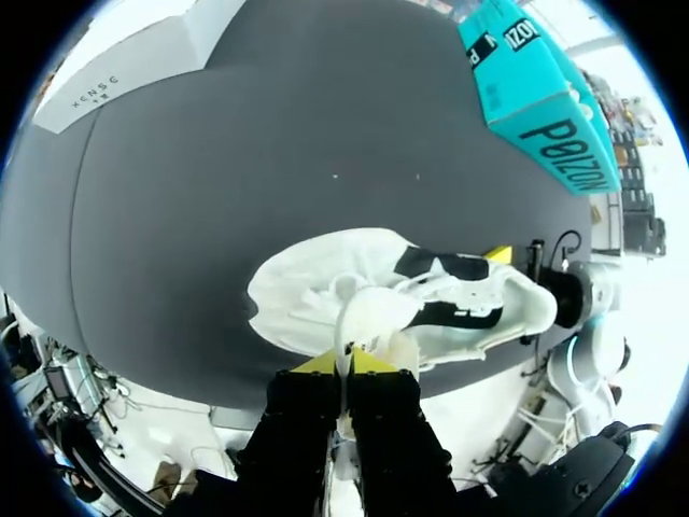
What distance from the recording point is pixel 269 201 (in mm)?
195

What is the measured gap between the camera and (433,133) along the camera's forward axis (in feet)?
0.735

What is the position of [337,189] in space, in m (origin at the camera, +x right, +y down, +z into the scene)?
(-0.007, -0.071, 0.208)

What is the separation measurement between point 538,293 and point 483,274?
0.302 feet

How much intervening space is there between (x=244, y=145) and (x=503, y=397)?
2.513 m

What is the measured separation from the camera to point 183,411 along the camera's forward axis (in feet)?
2.850

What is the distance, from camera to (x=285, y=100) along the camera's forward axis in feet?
0.604

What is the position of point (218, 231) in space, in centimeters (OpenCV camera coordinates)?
(-11.8, -3.1, 18.6)

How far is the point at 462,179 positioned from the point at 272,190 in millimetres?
218

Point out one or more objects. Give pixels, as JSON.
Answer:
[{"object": "white tongue", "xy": [371, 315]}]

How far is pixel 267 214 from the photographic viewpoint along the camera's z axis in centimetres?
19.6

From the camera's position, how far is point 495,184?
0.833ft

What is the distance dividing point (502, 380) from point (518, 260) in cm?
196.9

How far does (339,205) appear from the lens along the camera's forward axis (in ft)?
0.688

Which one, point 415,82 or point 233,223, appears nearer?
point 233,223

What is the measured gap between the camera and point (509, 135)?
23.5cm

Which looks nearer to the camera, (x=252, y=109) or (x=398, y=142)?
(x=252, y=109)
